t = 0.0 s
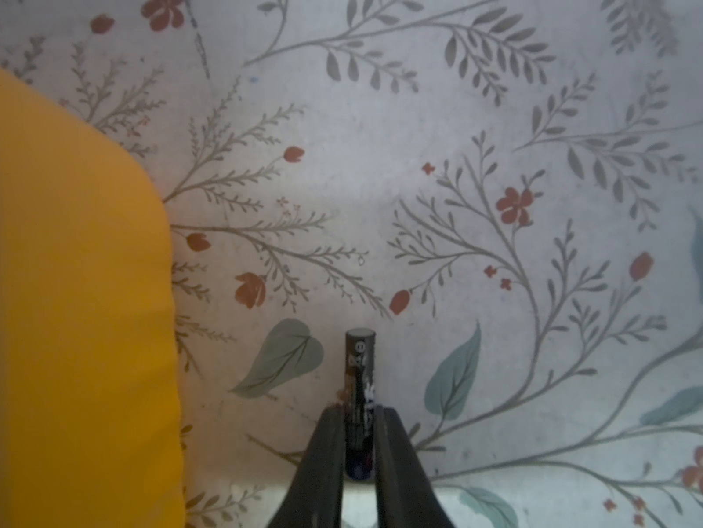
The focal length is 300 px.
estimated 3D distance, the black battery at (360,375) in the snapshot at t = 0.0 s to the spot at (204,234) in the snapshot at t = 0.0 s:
7.1 cm.
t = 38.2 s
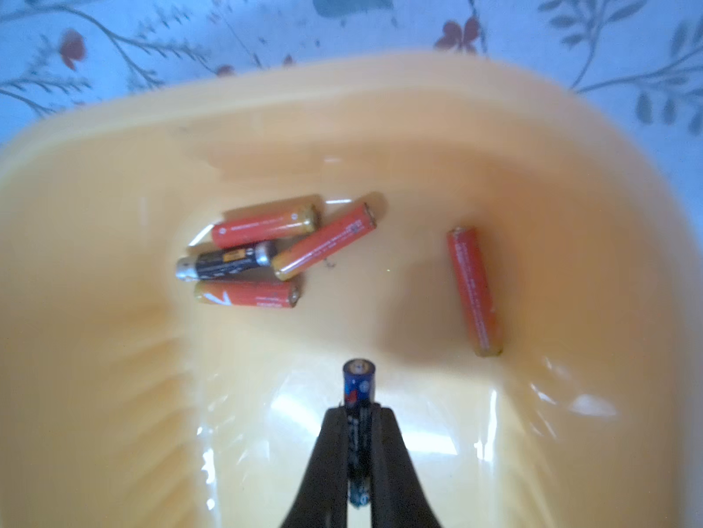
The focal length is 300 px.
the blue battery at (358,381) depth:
8.8 cm.
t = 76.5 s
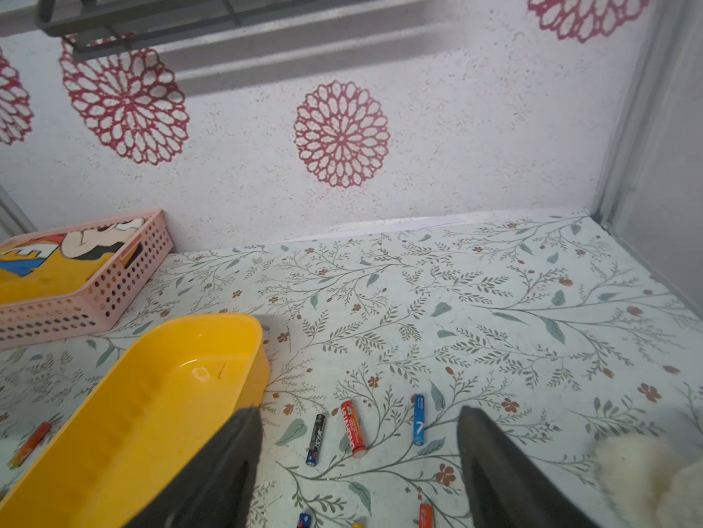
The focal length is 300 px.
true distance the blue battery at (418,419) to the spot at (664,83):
53.5 cm.
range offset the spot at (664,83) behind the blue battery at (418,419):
10.7 cm.
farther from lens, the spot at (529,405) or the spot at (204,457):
The spot at (529,405).
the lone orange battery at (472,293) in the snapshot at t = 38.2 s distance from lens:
10.6 cm.
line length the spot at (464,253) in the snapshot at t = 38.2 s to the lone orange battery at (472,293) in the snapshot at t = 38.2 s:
1.4 cm.
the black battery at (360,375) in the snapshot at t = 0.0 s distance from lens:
9.0 cm.
